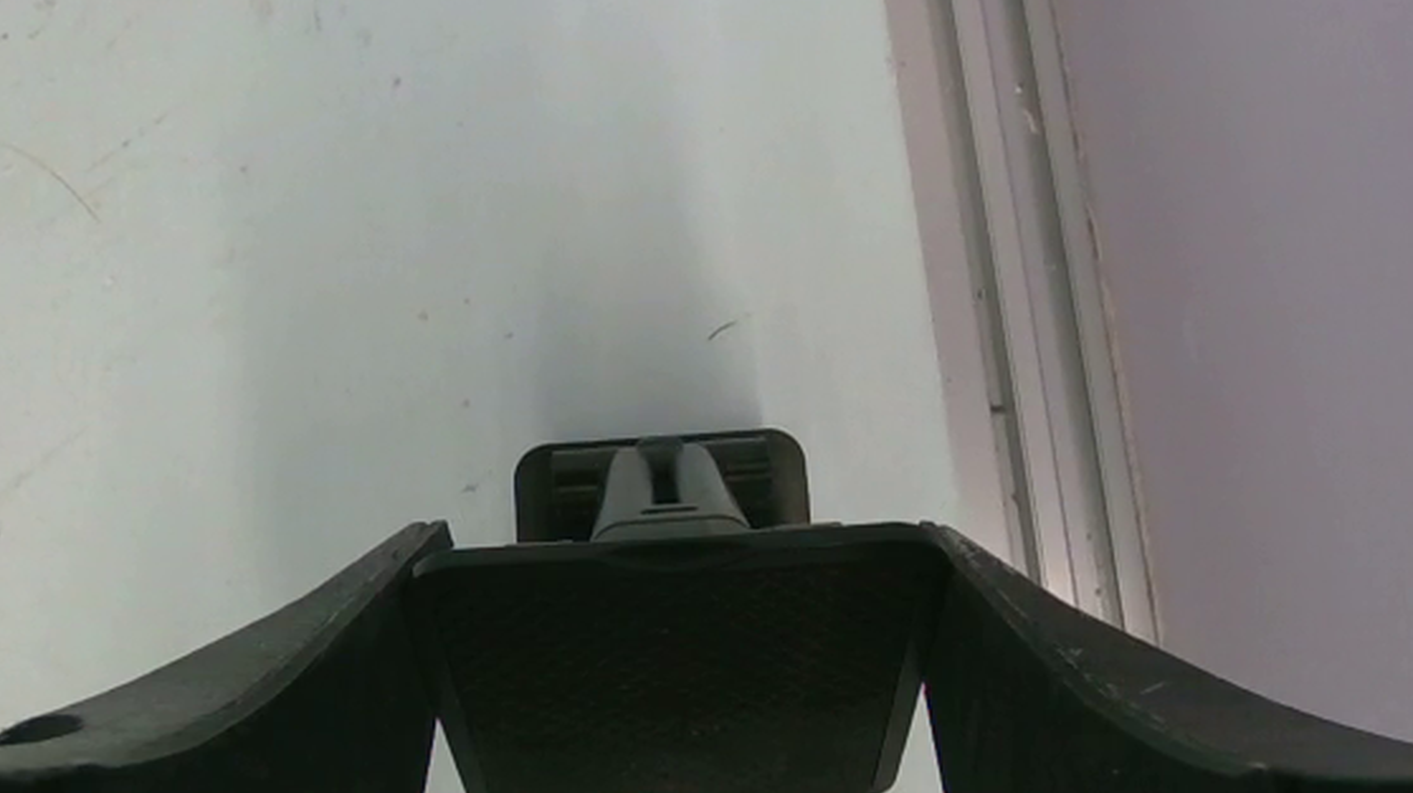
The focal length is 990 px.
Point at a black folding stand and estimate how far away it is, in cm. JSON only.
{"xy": [669, 680], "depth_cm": 13.4}
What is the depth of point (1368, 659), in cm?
23.3
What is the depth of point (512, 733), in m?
0.137
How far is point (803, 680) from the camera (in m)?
0.136
